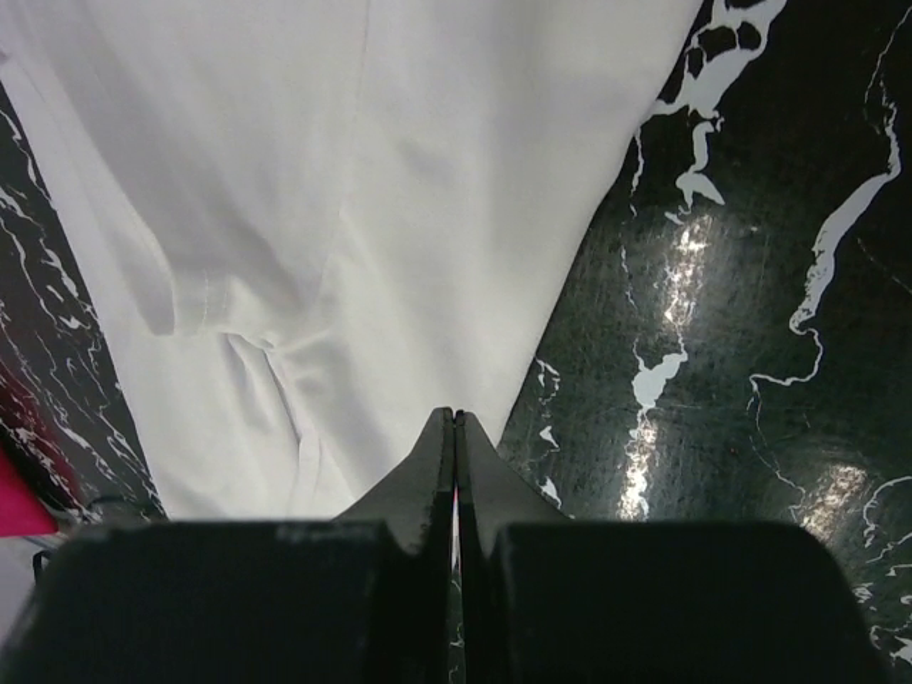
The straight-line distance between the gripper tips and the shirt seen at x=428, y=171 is 7.8 cm.
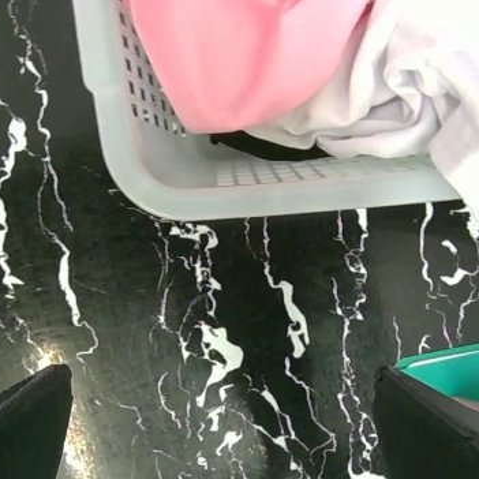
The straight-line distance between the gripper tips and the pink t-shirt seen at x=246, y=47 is 19.1 cm.
